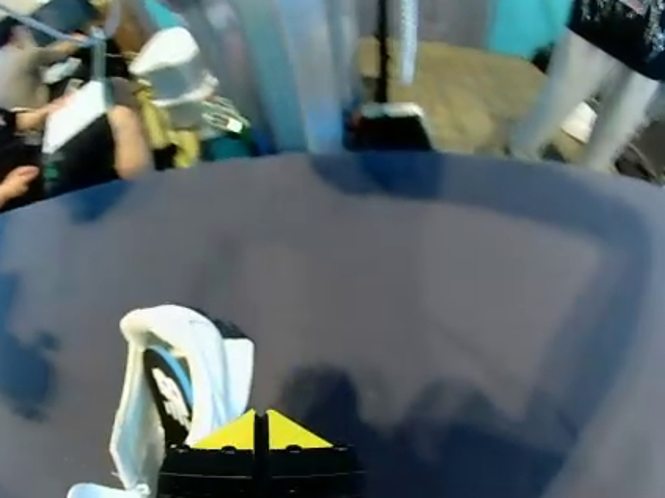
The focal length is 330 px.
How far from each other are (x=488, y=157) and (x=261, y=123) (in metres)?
0.518

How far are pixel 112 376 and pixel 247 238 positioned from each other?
0.224 meters

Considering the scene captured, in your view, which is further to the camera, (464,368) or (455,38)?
(455,38)

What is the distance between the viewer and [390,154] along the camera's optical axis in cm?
40.2

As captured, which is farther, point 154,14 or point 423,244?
point 154,14

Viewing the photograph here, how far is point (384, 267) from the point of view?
334mm

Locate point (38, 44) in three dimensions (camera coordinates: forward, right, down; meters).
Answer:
(1.244, -1.817, -1.504)

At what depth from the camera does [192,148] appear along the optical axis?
1520mm

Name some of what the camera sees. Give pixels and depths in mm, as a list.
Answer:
- shoe (175, 380): 211 mm

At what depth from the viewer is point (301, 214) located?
369 mm

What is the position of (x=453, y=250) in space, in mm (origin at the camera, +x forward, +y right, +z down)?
(339, 130, -1)

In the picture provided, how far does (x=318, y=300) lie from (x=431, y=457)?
18.8 centimetres

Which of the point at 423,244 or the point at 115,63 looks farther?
the point at 115,63

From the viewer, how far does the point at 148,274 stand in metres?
0.347

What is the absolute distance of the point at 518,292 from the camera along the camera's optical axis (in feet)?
1.031

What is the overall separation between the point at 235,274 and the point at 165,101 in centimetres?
149.2

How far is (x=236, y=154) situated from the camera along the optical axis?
3.484ft

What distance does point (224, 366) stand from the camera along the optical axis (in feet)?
0.800
